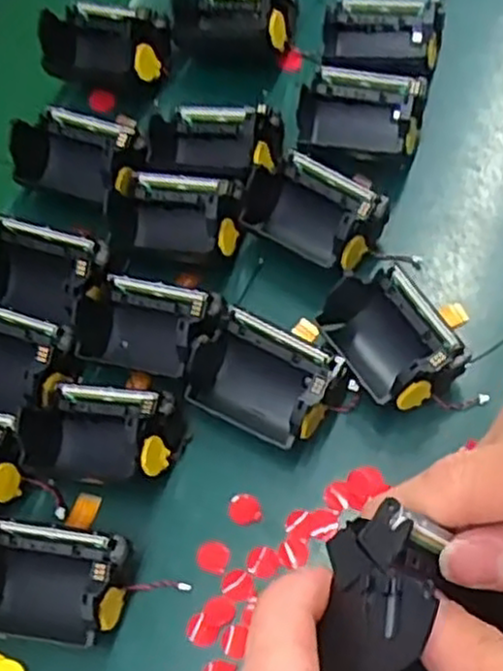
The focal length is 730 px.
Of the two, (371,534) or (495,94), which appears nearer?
(371,534)

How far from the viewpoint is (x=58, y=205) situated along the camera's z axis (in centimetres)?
46.9

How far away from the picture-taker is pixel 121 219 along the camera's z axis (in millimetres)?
468

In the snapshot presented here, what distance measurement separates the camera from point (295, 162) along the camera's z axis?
1.467ft

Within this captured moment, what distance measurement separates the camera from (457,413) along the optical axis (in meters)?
0.382

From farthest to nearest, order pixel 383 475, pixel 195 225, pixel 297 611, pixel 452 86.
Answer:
pixel 452 86 > pixel 195 225 > pixel 383 475 > pixel 297 611

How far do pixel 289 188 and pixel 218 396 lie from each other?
0.441ft

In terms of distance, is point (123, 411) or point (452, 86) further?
point (452, 86)

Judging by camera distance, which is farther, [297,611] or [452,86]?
[452,86]

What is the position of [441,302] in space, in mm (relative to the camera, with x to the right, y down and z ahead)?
(108, -17, 419)

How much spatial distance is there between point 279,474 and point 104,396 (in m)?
0.101

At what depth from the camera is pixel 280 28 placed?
19.75 inches

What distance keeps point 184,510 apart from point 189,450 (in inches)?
1.32

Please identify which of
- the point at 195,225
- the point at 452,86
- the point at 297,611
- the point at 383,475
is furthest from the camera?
the point at 452,86

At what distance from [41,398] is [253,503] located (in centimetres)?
12.3

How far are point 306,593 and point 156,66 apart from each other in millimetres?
413

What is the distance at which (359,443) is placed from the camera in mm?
384

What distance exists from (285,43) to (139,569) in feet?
1.143

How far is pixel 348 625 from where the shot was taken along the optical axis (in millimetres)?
170

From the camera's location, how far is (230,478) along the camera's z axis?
0.385 m

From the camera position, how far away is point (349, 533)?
187 millimetres

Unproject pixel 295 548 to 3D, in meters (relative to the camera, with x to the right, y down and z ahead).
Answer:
(0.022, 0.108, 0.360)

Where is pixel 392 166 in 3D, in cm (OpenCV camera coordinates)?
(8.6, -9.8, 46.3)
